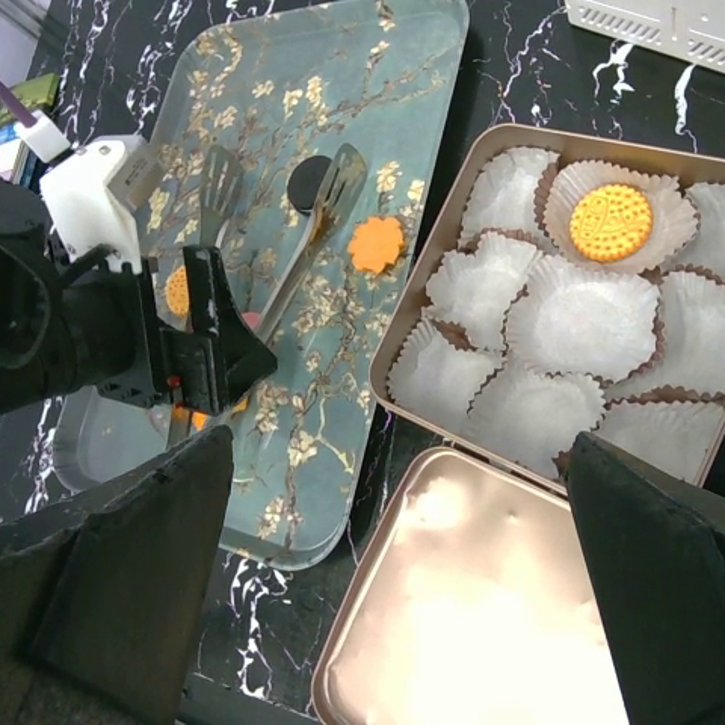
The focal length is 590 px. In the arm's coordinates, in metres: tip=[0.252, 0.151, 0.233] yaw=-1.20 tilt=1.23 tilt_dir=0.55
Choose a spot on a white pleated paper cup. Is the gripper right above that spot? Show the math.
White pleated paper cup: at (583, 320)
Where the gripper would land: (569, 511)
Error right in the image: about 0.022 m
Error up in the image: about 0.103 m
Image right, in the arm's axes = (cos(yaw), sin(yaw)) = (cos(-1.20), sin(-1.20)) = (0.362, -0.932)
Image up, in the arm's axes = (-sin(yaw), cos(yaw)) = (0.932, 0.362)
Move = error right * image right + error up * image up = 0.022 * (0.362, -0.932) + 0.103 * (0.932, 0.362) = (0.104, 0.017) m
Goal = tip + move = (0.252, 0.151) + (0.104, 0.017) = (0.356, 0.168) m
Length of the move = sqrt(0.104^2 + 0.017^2) = 0.105 m
Lined up (within 0.02 m)? 0.105 >= 0.02, so no
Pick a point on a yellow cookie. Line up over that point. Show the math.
Yellow cookie: at (610, 225)
Where the gripper would land: (569, 511)
Error right in the image: about 0.043 m
Error up in the image: about 0.161 m
Image right, in the arm's axes = (cos(yaw), sin(yaw)) = (cos(-1.20), sin(-1.20)) = (0.362, -0.932)
Image up, in the arm's axes = (-sin(yaw), cos(yaw)) = (0.932, 0.362)
Move = error right * image right + error up * image up = 0.043 * (0.362, -0.932) + 0.161 * (0.932, 0.362) = (0.166, 0.018) m
Goal = tip + move = (0.252, 0.151) + (0.166, 0.018) = (0.418, 0.169) m
Length of the move = sqrt(0.166^2 + 0.018^2) = 0.167 m
Lined up to begin with (within 0.02 m)? 0.167 >= 0.02, so no
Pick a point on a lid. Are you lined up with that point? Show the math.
Lid: at (465, 623)
Where the gripper would land: (569, 511)
Error right in the image: about -0.065 m
Error up in the image: about -0.060 m
Image right, in the arm's axes = (cos(yaw), sin(yaw)) = (cos(-1.20), sin(-1.20)) = (0.362, -0.932)
Image up, in the arm's axes = (-sin(yaw), cos(yaw)) = (0.932, 0.362)
Move = error right * image right + error up * image up = -0.065 * (0.362, -0.932) + (-0.060) * (0.932, 0.362) = (-0.079, 0.039) m
Goal = tip + move = (0.252, 0.151) + (-0.079, 0.039) = (0.173, 0.190) m
Length of the move = sqrt((-0.079)^2 + 0.039^2) = 0.088 m
Lined up (within 0.02 m)? 0.088 >= 0.02, so no
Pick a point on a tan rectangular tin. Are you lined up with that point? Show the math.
Tan rectangular tin: at (651, 159)
Where the gripper would land: (569, 511)
Error right in the image: about 0.071 m
Error up in the image: about 0.180 m
Image right, in the arm's axes = (cos(yaw), sin(yaw)) = (cos(-1.20), sin(-1.20)) = (0.362, -0.932)
Image up, in the arm's axes = (-sin(yaw), cos(yaw)) = (0.932, 0.362)
Move = error right * image right + error up * image up = 0.071 * (0.362, -0.932) + 0.180 * (0.932, 0.362) = (0.193, -0.001) m
Goal = tip + move = (0.252, 0.151) + (0.193, -0.001) = (0.445, 0.150) m
Length of the move = sqrt(0.193^2 + (-0.001)^2) = 0.193 m
Lined up (within 0.02 m)? 0.193 >= 0.02, so no
